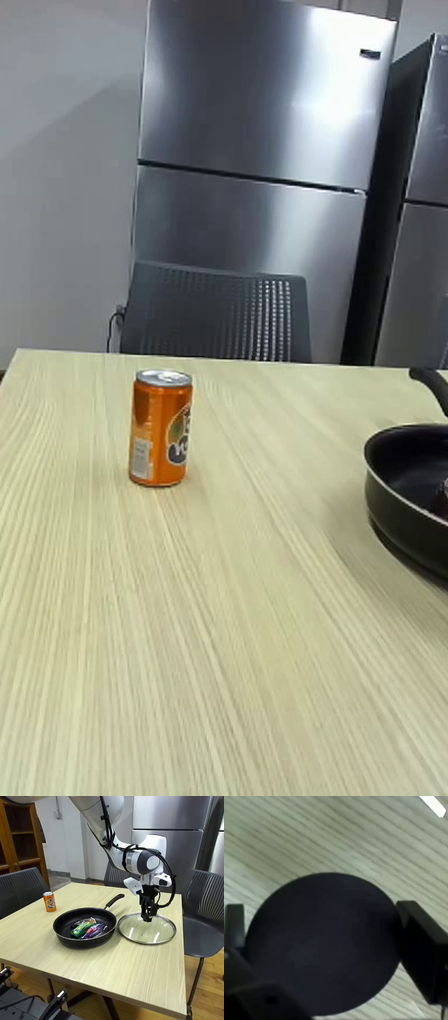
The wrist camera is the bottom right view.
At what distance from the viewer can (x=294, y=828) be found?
0.213 metres

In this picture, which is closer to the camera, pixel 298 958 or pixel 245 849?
pixel 298 958

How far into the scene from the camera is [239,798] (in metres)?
0.200

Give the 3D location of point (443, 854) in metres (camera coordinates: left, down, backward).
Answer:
(-0.054, -0.028, -0.240)

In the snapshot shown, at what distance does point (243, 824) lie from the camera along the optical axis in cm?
20.5

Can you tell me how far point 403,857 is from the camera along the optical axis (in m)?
0.235

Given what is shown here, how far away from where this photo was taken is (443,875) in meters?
0.245

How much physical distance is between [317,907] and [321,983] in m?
0.026

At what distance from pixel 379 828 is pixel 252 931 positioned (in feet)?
0.348

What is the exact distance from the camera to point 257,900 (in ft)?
0.729

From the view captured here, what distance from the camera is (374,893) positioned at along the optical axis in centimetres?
15.4

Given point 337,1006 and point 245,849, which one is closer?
point 337,1006

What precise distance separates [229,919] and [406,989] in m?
0.150

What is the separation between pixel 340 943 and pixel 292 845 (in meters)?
0.082

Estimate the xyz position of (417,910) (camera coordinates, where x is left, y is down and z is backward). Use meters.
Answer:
(-0.028, 0.001, -0.165)

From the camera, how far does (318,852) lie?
221 mm

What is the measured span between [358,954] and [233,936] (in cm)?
4.3

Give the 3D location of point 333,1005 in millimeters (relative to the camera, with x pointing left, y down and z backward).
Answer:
(1, 33, -152)

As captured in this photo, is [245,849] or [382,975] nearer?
[382,975]

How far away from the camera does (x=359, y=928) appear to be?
15.2 centimetres

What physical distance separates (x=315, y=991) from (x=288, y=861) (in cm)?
8.8
